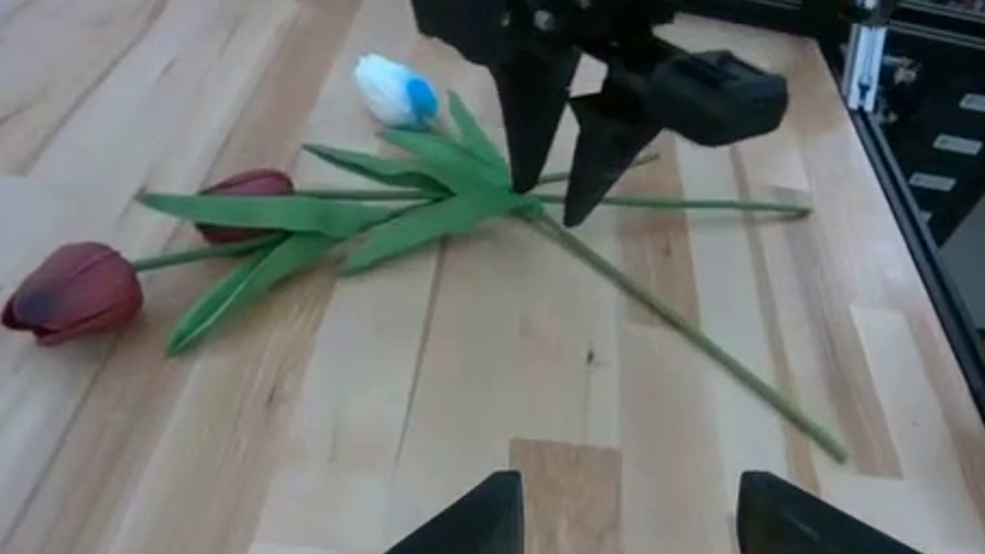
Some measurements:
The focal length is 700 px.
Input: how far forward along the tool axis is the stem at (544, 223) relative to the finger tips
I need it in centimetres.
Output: 29.0
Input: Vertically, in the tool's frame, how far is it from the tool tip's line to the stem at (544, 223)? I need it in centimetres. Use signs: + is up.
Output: 0.8
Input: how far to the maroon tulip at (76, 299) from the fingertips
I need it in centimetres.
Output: 25.4
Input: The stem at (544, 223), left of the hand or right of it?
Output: left
